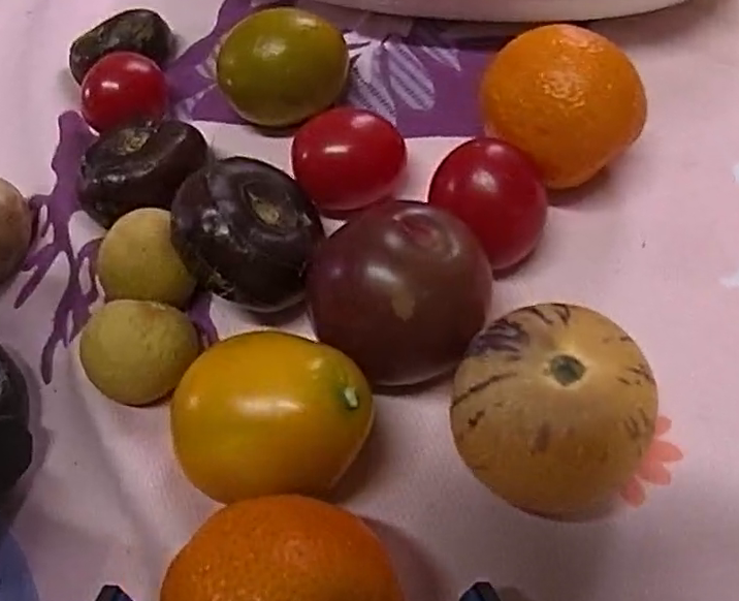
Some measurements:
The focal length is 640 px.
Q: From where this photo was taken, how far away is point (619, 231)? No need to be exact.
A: 168 millimetres
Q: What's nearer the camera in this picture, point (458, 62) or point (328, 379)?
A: point (328, 379)
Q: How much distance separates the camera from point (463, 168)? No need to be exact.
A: 150 millimetres
